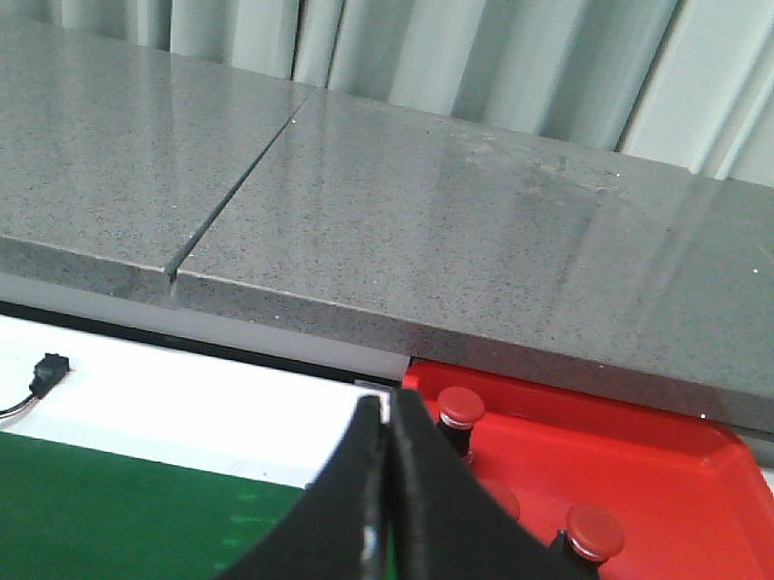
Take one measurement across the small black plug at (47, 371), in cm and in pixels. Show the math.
Physical size ~ 3.8 cm
Opposite edges: (31, 391), (62, 356)
Size in pixels = sqrt((62 - 31)**2 + (391 - 356)**2) = 47 px
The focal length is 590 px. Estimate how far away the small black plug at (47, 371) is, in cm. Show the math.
Depth = focal length * physical size / size in pixels = 590 * 3.8 / 47 = 47.7 cm
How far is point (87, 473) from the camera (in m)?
0.366
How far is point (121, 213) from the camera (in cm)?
57.5
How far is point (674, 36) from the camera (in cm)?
97.8
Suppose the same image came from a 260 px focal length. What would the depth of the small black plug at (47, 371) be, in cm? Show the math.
Depth = focal length * physical size / size in pixels = 260 * 3.8 / 47 = 21.0 cm
